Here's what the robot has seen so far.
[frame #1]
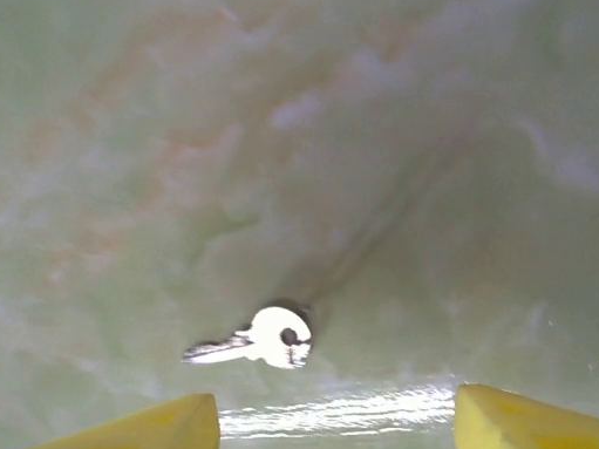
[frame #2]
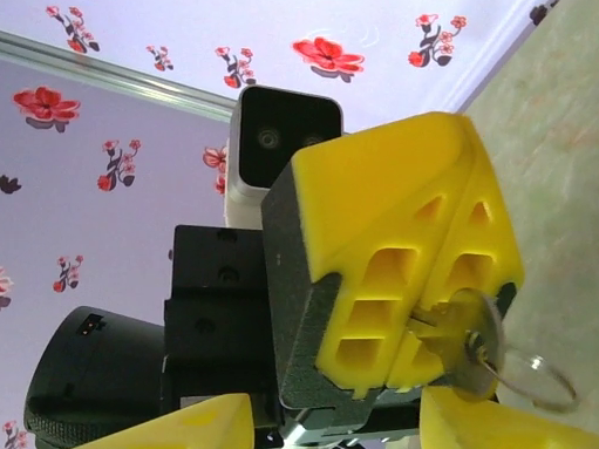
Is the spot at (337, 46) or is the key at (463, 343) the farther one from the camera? the spot at (337, 46)
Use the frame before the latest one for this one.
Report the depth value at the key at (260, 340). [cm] about 13.9 cm
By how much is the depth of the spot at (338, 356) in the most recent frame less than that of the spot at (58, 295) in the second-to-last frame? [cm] 5.8 cm
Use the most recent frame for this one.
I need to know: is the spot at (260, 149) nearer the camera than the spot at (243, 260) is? no
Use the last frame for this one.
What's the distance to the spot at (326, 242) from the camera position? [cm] about 8.8 cm
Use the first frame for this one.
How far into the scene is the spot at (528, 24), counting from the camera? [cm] about 10.8 cm
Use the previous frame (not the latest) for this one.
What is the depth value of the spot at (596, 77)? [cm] about 10.5 cm
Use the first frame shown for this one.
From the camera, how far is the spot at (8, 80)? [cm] about 15.6 cm
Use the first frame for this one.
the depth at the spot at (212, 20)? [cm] about 13.3 cm
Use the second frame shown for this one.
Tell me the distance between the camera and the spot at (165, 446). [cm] about 7.2 cm
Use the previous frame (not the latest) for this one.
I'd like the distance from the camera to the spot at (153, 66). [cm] about 14.0 cm
